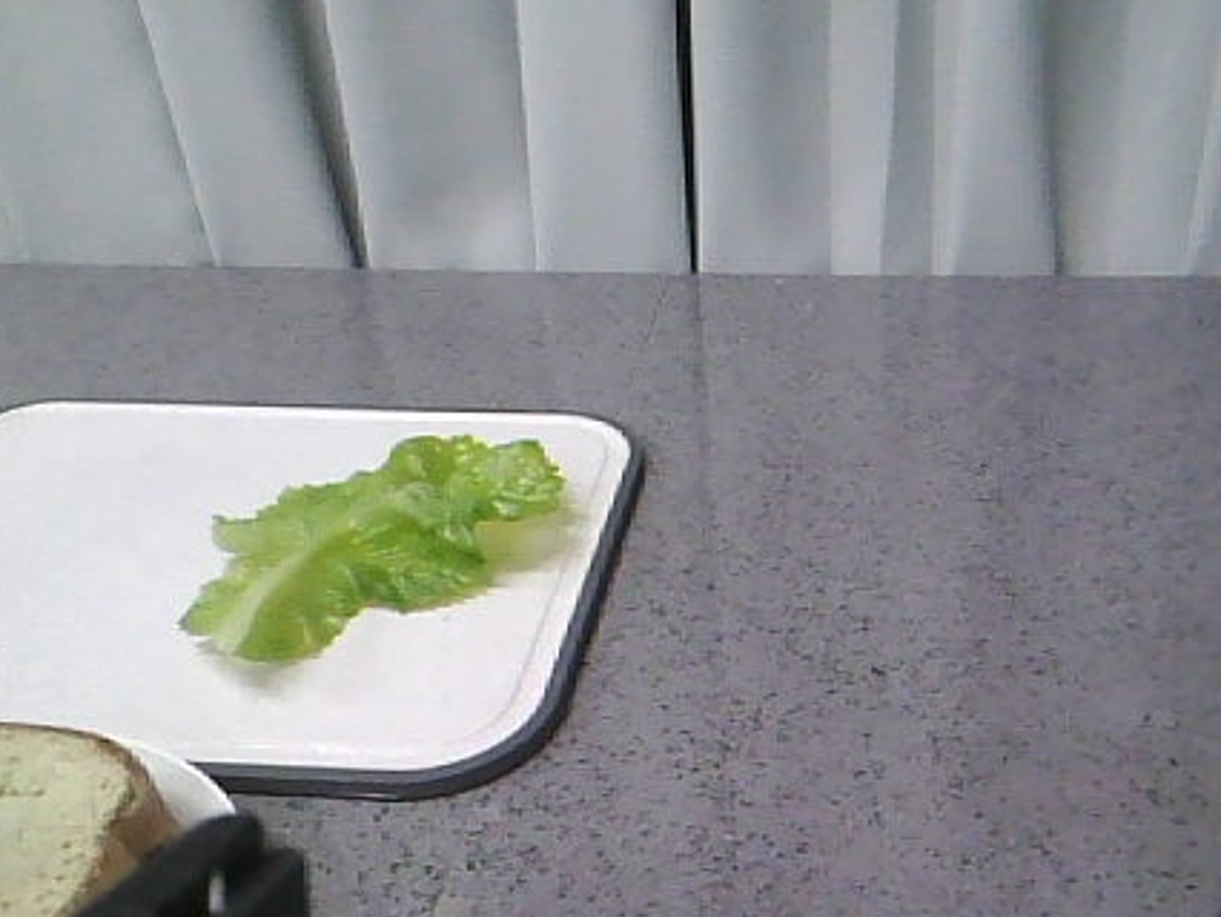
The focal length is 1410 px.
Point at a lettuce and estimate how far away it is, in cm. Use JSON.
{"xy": [385, 537], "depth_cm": 52.6}
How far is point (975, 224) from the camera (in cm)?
76.7
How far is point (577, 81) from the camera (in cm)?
74.5
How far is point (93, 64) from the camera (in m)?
0.765
